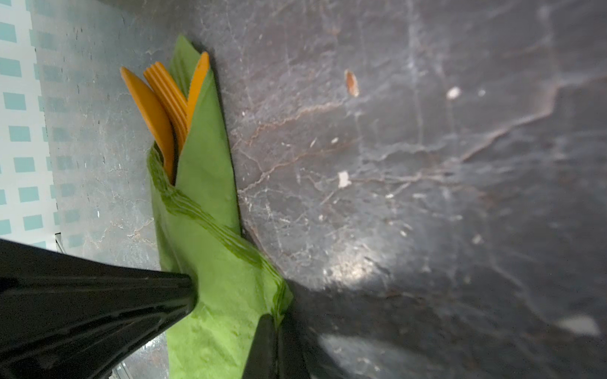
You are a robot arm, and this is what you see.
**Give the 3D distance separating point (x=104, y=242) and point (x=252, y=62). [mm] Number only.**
275

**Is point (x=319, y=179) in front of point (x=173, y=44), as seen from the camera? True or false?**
true

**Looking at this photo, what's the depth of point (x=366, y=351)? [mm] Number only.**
78

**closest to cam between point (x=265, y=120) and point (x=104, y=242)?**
point (x=265, y=120)

